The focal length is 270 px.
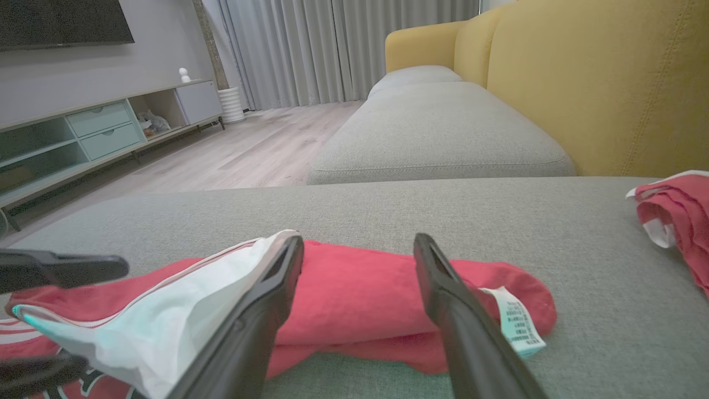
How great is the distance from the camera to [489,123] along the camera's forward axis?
0.61 metres

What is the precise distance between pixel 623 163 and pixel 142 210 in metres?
0.78

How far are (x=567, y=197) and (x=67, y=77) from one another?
110.15 inches

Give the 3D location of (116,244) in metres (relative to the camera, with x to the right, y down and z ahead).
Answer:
(-0.286, 0.027, 0.319)

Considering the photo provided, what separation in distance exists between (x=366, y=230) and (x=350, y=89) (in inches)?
138.16

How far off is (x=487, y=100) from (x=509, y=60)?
0.27m

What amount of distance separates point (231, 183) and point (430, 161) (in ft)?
4.19

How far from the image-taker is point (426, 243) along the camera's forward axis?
9.7 centimetres

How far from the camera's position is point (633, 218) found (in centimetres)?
24.5

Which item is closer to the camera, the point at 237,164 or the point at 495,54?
the point at 495,54

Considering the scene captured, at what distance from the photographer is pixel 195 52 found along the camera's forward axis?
2.79 m

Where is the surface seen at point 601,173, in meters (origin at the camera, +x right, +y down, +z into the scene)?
(0.442, -0.086, 0.476)

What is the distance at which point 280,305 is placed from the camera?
0.273 ft

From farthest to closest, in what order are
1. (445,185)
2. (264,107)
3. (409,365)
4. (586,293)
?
(264,107) → (445,185) → (586,293) → (409,365)

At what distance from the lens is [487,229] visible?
25.1 cm

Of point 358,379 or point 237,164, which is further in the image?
point 237,164

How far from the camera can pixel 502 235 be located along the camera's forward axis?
0.791 feet

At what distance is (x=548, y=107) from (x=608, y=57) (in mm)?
218

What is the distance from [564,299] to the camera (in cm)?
17.7

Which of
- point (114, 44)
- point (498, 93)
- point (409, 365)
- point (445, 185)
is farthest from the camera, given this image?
point (114, 44)

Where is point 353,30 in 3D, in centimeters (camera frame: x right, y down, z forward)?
(-1.6, -215.1, 303.2)

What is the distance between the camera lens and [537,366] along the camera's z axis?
145 millimetres

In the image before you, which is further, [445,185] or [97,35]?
[97,35]
